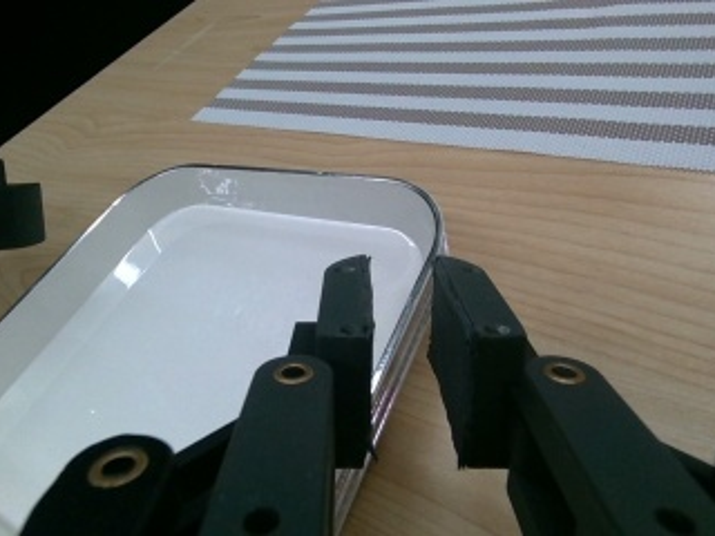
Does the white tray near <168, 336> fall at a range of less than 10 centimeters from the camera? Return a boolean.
False
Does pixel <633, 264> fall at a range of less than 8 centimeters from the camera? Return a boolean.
False
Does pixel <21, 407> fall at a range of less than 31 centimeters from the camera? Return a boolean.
True
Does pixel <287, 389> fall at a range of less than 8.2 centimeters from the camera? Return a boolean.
True
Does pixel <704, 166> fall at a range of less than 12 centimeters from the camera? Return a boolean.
False
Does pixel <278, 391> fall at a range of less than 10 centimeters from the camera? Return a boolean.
True
